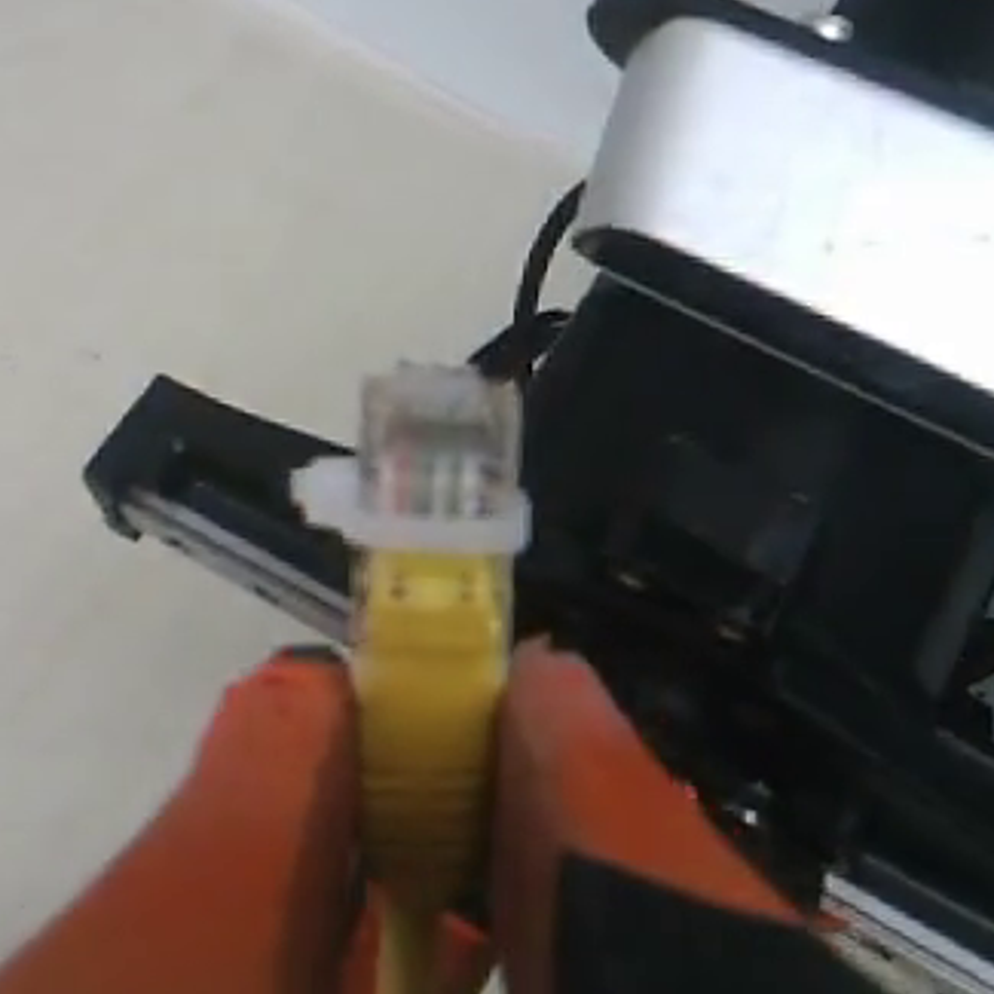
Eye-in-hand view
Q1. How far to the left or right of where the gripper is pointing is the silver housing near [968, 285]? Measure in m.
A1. 0.063 right

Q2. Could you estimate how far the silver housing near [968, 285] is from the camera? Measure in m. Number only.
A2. 0.177

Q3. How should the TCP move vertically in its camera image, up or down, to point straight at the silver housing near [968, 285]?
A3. up

